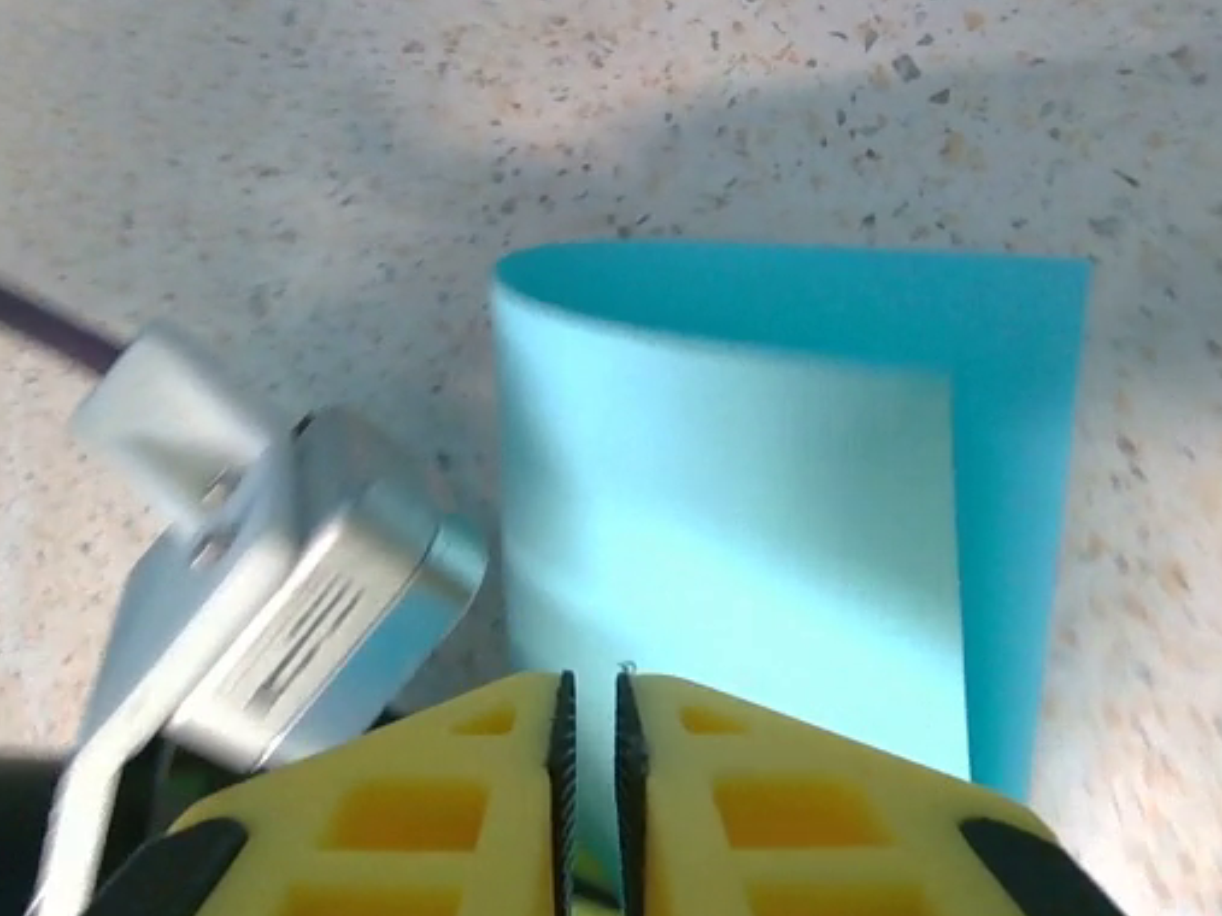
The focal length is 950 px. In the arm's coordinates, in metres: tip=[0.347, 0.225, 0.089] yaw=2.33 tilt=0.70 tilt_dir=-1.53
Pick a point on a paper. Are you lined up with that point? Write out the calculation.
Paper: pixel (741, 480)
Spot straight below the gripper: (826, 575)
Offset right in the picture ≈ -0.013 m
Offset up in the picture ≈ 0.015 m
Picture right, in the arm's axes = (cos(yaw), sin(yaw)) = (cos(2.33), sin(2.33)) = (-0.688, 0.725)
Picture up, in the arm's axes = (-sin(yaw), cos(yaw)) = (-0.725, -0.688)
Move = offset right · picture right + offset up · picture up = -0.013 · (-0.688, 0.725) + 0.015 · (-0.725, -0.688) = (-0.002, -0.020) m
New position = tip + move = (0.347, 0.225) + (-0.002, -0.020) = (0.345, 0.205) m
Length of the move = √((-0.002)² + (-0.020)²) = 0.02010 m
Lined up (within 0.02 m)? 0.02010 ≥ 0.02, so no
